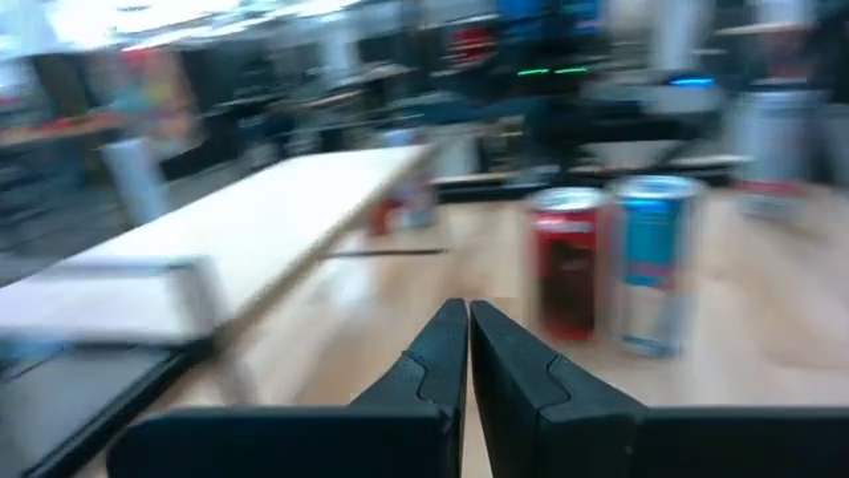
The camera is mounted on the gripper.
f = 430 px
Query: Would a small rightward step of the gripper, as seen by the wrist camera, shrink its side-to-side gap to the blue can at pixel (658, 201)?
Result: Yes
Query: Does the red can at pixel (567, 207) come before or after the image centre in a left-to-right scan?
Result: After
